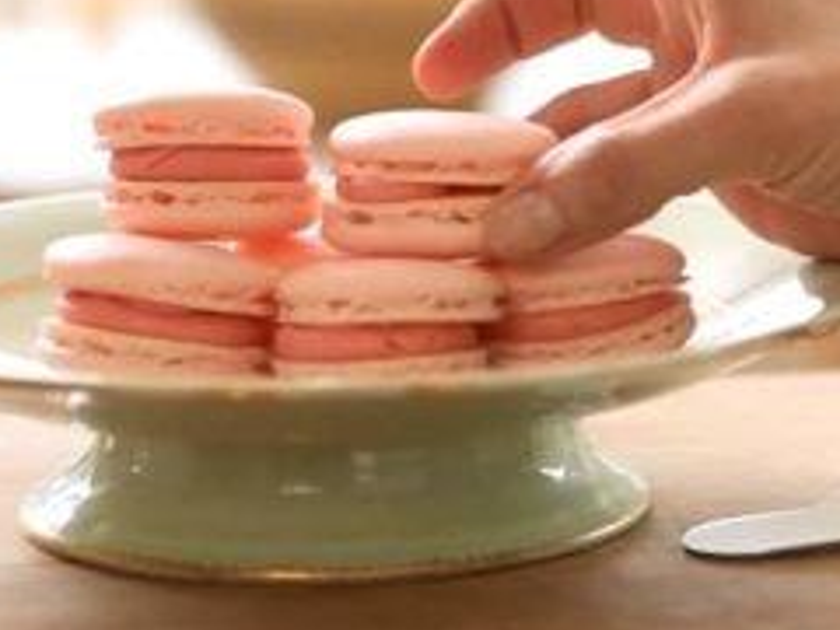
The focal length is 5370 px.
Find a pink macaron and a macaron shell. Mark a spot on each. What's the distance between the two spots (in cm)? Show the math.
Pink macaron: pixel (155, 306), depth ≈ 98.5 cm
Macaron shell: pixel (162, 274), depth ≈ 98.1 cm
Difference in the image plane ≈ 0.6 cm
Depth difference = 98.5 - 98.1 = 0.4 cm
Straight-line distance = √(difference in the image plane² + depth difference²) = √(0.6² + 0.4²) = 0.7 cm
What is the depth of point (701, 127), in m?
1.028
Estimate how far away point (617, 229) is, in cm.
100.8
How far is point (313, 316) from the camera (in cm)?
98.3
